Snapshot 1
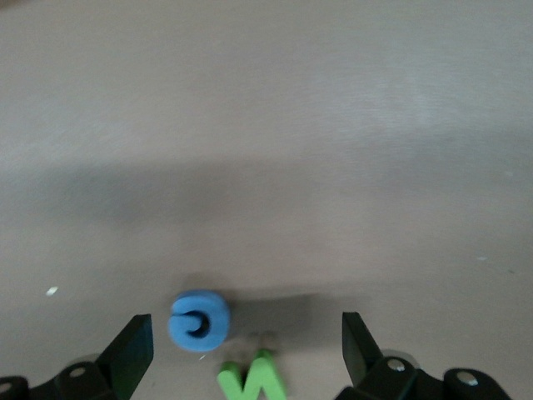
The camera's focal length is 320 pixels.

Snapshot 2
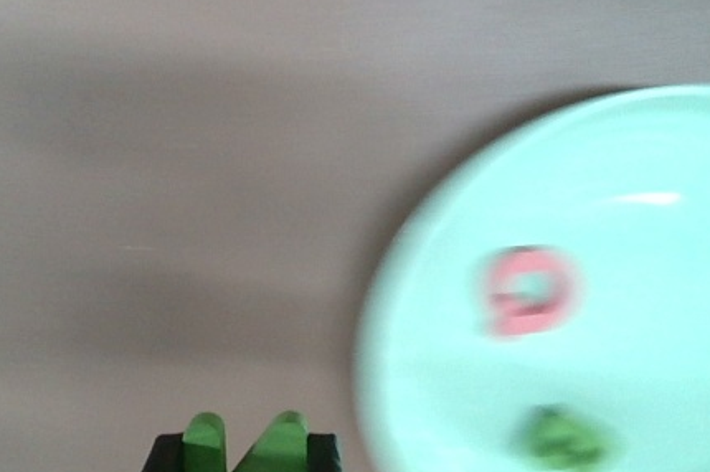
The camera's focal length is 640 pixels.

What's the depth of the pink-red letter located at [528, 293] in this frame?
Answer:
~238mm
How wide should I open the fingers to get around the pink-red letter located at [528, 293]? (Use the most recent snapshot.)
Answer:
~32mm
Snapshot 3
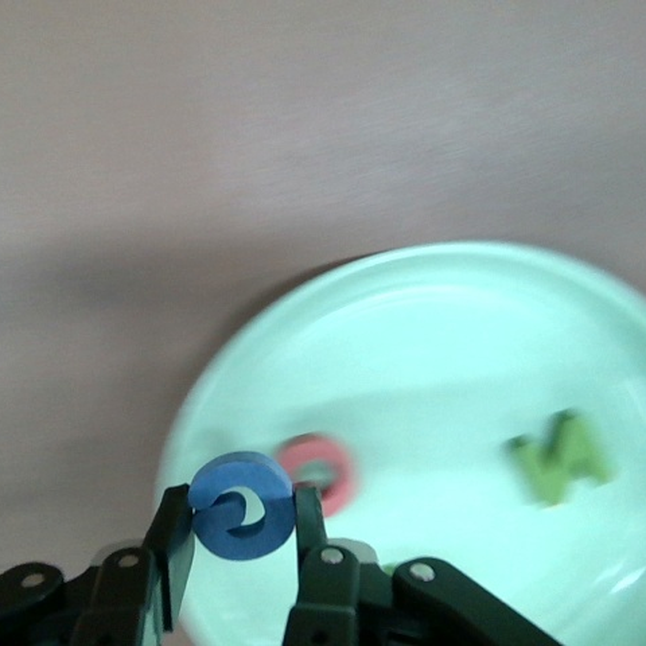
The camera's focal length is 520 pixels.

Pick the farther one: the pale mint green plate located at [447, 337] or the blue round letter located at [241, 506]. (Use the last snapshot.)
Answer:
the pale mint green plate
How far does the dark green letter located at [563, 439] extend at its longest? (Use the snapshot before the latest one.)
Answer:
~35mm
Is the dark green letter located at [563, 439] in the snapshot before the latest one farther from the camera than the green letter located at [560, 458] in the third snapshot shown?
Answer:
yes
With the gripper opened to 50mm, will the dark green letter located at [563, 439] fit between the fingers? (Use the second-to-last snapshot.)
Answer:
yes
